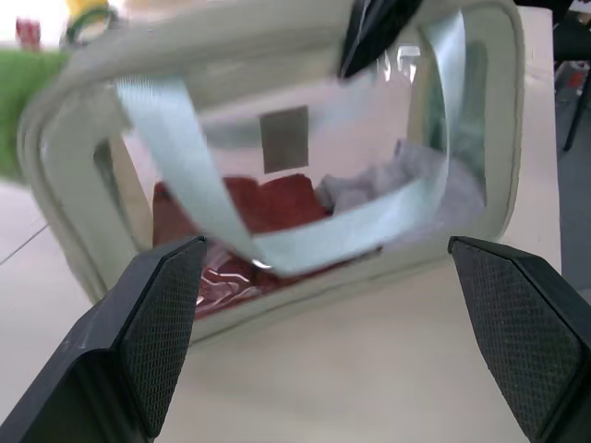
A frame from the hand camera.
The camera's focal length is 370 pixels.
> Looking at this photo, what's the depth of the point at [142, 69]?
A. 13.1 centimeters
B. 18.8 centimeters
A
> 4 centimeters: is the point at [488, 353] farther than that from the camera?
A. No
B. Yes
B
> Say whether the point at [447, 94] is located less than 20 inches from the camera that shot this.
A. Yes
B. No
A
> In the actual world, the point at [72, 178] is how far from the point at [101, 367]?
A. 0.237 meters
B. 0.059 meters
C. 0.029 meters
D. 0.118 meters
D
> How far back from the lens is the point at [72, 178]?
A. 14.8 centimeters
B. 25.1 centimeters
A
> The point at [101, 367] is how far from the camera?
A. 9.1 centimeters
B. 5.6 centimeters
B
